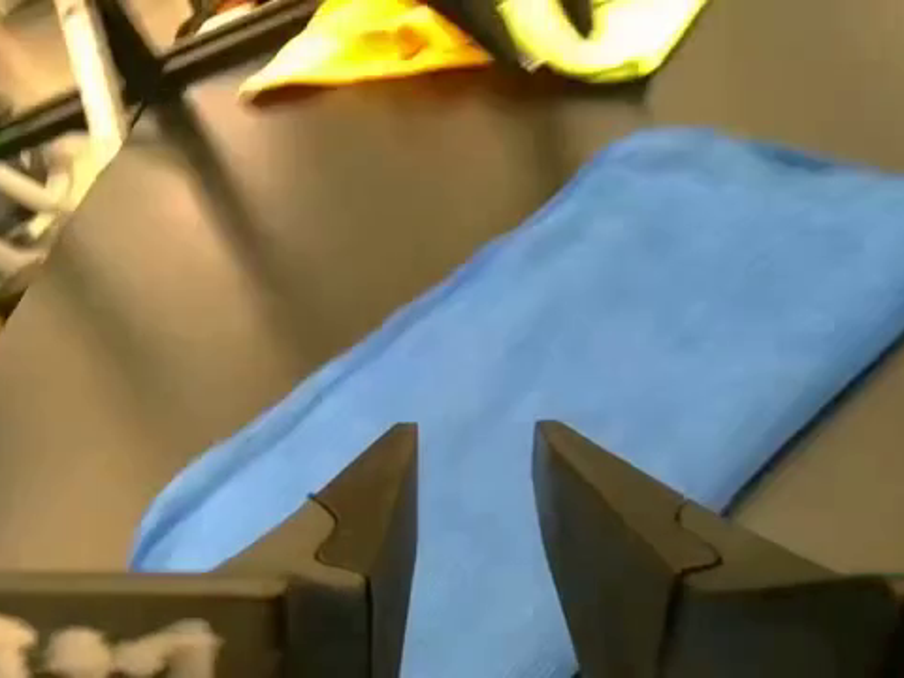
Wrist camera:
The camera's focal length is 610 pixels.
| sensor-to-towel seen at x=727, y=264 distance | 21.0 centimetres |
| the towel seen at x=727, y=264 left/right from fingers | Right 9.7 centimetres |
